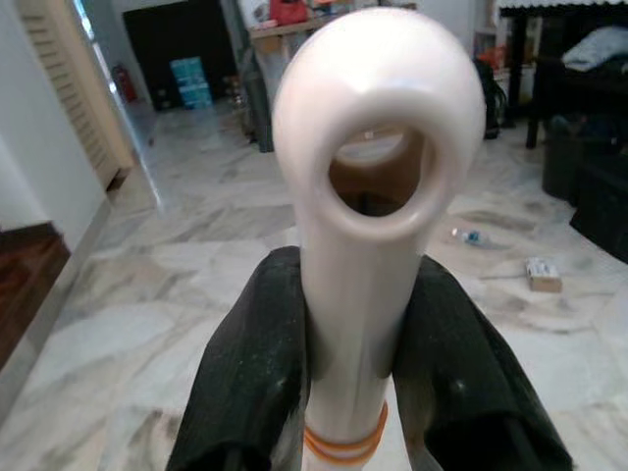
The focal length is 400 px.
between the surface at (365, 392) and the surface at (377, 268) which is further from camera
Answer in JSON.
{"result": "surface at (365, 392)"}
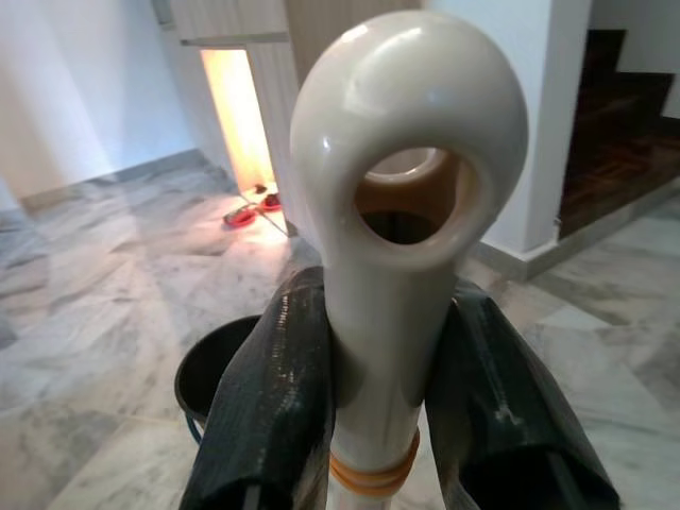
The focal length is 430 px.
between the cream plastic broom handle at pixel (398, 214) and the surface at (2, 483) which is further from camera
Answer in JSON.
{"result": "surface at (2, 483)"}
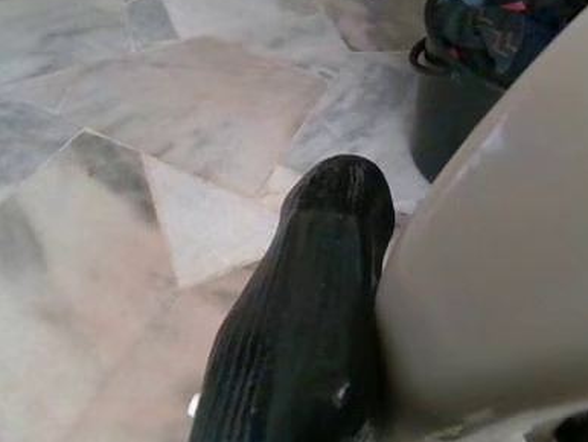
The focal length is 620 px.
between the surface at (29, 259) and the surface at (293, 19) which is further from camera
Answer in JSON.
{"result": "surface at (293, 19)"}
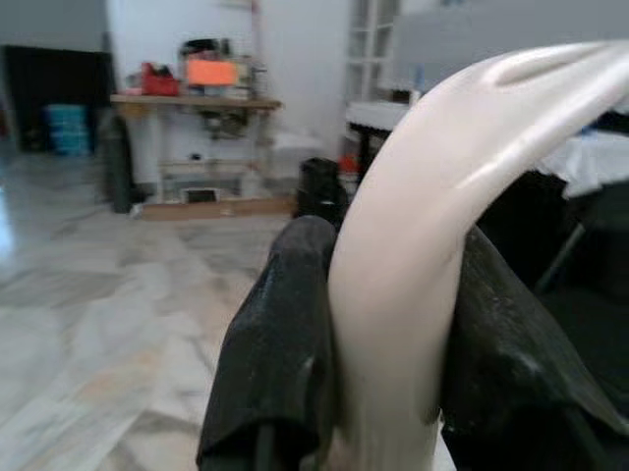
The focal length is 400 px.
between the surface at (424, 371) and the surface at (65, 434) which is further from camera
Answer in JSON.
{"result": "surface at (65, 434)"}
